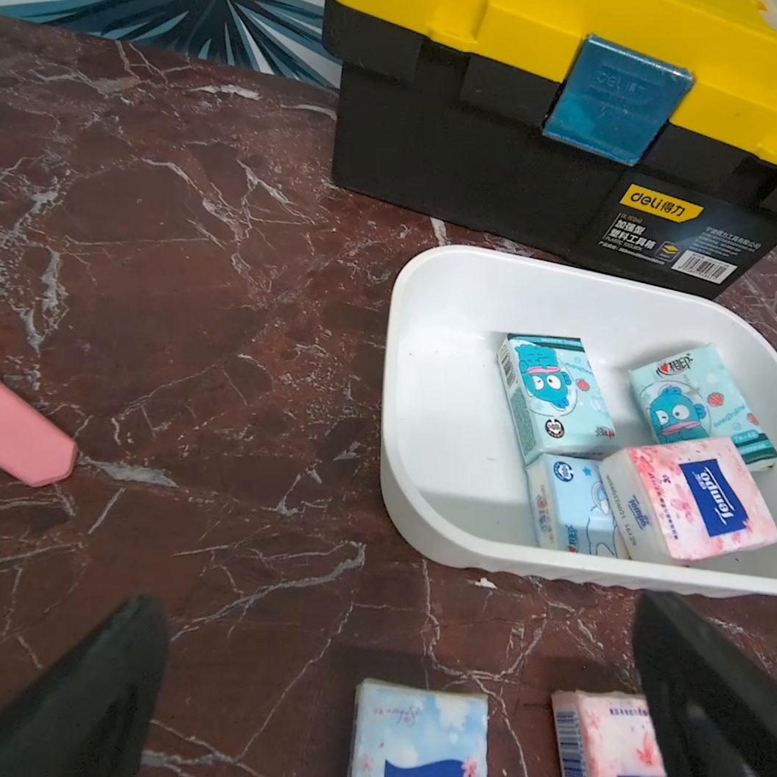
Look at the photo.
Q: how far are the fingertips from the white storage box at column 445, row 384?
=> 218mm
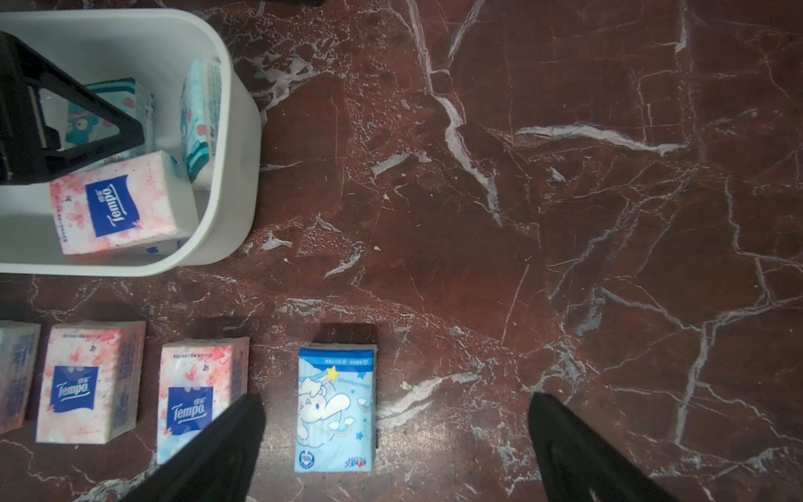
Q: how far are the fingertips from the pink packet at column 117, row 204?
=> 211mm
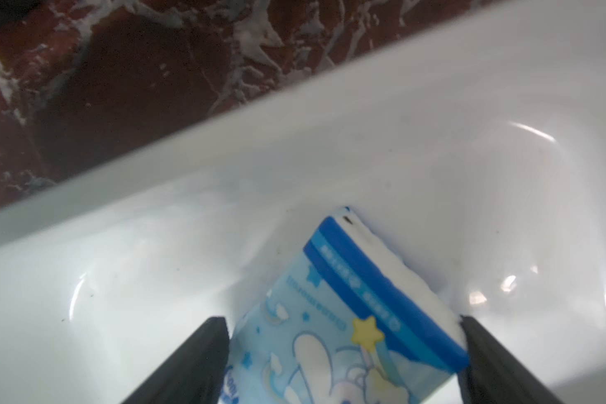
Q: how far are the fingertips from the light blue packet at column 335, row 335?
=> 14mm
